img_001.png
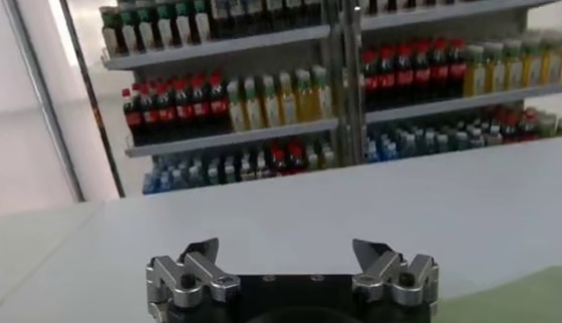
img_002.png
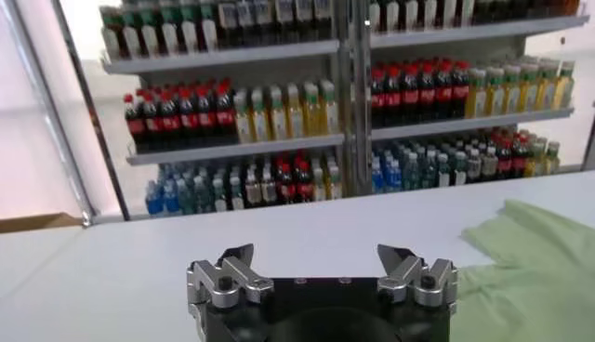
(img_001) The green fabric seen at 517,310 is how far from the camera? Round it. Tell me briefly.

Roughly 31 cm from the viewpoint.

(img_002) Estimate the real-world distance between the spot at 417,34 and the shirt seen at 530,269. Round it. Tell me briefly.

About 101 cm.

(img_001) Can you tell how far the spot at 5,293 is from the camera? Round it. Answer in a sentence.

It's roughly 42 cm from the lens.

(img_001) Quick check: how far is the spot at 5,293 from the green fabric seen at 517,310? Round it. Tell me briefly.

About 59 cm, straight-line.

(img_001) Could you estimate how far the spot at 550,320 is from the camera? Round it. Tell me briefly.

Roughly 30 cm from the viewpoint.

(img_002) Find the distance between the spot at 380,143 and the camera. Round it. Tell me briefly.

Roughly 150 cm from the viewpoint.

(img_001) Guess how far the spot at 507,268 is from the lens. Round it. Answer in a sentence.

It's about 36 cm away.

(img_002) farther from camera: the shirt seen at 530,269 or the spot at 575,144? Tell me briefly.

The spot at 575,144.

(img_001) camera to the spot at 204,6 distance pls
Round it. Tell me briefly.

Roughly 123 cm from the viewpoint.

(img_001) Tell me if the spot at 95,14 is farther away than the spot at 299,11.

Yes.

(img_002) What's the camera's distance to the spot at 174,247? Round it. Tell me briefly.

48 cm from the camera.

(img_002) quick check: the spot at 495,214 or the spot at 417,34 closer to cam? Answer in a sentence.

It looks like the spot at 495,214 is nearer.

